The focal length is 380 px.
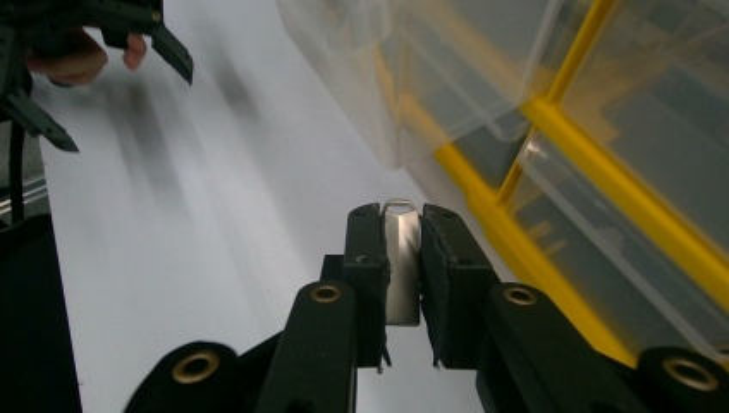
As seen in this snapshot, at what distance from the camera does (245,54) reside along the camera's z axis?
0.38 m

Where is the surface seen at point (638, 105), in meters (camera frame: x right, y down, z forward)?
(0.106, -0.039, 0.142)

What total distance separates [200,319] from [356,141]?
182 mm

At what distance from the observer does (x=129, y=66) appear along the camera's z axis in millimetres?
299

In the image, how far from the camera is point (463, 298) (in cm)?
7.1

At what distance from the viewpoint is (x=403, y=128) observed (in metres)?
0.17

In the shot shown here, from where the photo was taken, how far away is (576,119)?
0.551 ft

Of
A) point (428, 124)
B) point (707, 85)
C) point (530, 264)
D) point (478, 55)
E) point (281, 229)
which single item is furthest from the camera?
point (281, 229)

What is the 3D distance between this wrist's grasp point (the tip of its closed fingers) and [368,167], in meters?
0.20

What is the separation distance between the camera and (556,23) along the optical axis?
14.8 centimetres

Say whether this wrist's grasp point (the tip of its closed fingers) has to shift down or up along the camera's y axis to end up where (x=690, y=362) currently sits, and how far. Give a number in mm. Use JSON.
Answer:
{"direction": "down", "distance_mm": 16}

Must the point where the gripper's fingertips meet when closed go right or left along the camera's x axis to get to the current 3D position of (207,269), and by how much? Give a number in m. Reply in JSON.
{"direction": "left", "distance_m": 0.123}

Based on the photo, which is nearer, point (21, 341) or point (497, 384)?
point (497, 384)

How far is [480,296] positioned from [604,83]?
0.13 m

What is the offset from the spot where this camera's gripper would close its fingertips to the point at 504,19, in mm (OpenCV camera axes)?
(45, -78, 30)

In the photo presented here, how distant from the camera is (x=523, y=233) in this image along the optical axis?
24.4cm

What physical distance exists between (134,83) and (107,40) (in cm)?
8.8

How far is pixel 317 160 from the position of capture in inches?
12.39

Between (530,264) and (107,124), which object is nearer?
(530,264)

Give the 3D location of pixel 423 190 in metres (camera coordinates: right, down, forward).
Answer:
(0.047, -0.013, 0.296)

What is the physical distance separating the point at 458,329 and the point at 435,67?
0.11 m

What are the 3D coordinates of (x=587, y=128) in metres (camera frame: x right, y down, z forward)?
(0.099, -0.035, 0.165)

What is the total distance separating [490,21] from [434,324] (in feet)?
0.39

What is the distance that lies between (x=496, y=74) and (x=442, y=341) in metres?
0.13

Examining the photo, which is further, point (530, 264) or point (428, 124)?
point (530, 264)

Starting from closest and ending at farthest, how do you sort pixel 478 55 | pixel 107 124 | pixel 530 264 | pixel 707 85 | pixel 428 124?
pixel 707 85
pixel 478 55
pixel 428 124
pixel 530 264
pixel 107 124

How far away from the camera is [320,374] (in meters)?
0.05
